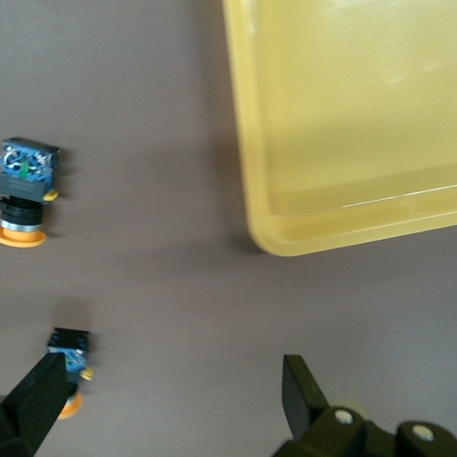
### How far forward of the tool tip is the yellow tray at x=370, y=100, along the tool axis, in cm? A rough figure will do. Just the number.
15

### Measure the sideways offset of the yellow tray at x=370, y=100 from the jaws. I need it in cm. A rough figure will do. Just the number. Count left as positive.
-15

